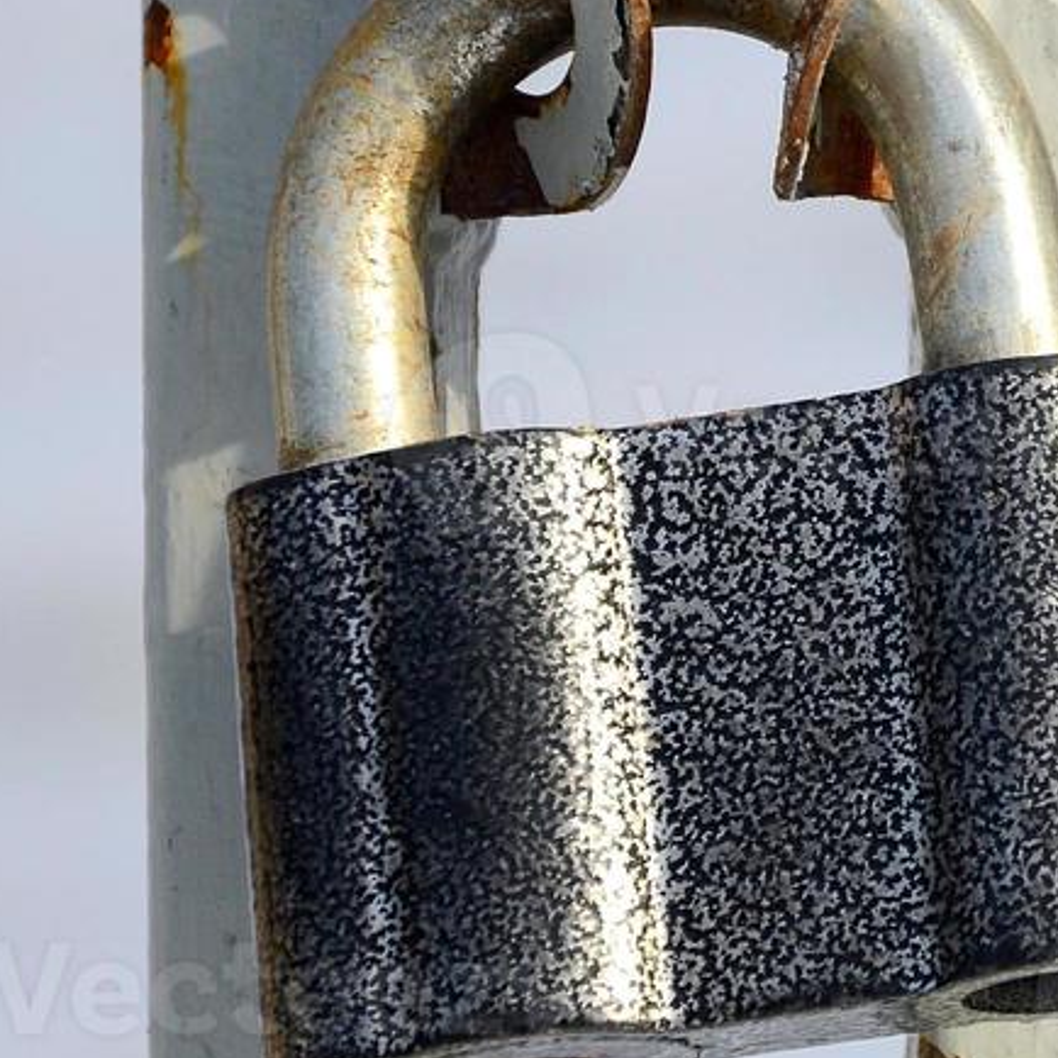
Measured from the camera, the padlock shackle @ (x=520, y=28) is 0.366 m away.
Measured from the camera, the rusty metal strip at top @ (x=825, y=10) is 0.341 m away.
